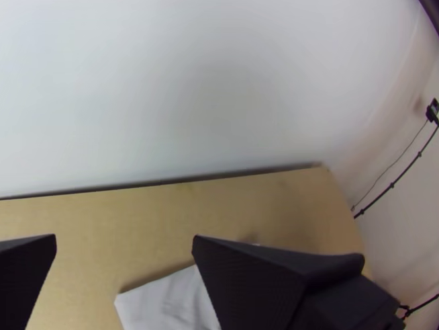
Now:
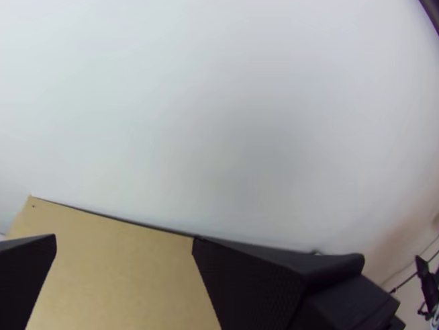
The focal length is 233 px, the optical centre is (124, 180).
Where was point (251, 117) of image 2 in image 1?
[108, 15]
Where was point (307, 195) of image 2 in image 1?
[249, 95]
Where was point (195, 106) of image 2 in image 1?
[25, 34]
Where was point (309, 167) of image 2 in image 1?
[235, 57]
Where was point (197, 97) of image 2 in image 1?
[21, 22]
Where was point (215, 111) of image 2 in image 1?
[53, 28]
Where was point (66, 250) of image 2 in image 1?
out of view
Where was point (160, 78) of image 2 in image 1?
out of view
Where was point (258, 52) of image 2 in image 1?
out of view
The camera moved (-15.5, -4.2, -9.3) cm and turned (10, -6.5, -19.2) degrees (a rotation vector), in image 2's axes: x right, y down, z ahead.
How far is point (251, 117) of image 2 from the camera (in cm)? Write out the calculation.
Same point in image 1: (108, 15)
Lens distortion: too large to triangulate
Depth ≈ 35.5 cm
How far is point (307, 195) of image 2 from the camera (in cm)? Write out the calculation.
Same point in image 1: (249, 95)
Lens distortion: too large to triangulate
Depth ≈ 45.5 cm
